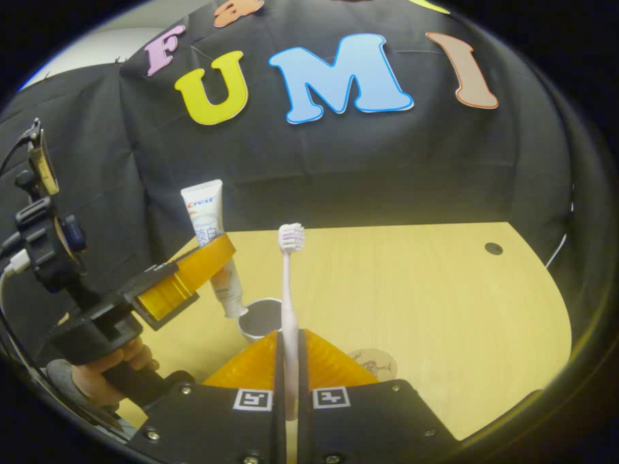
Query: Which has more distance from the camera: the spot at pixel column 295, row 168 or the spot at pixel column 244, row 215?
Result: spot at pixel column 244, row 215
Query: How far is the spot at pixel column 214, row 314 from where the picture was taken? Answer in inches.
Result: 17
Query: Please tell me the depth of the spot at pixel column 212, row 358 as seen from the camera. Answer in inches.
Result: 12
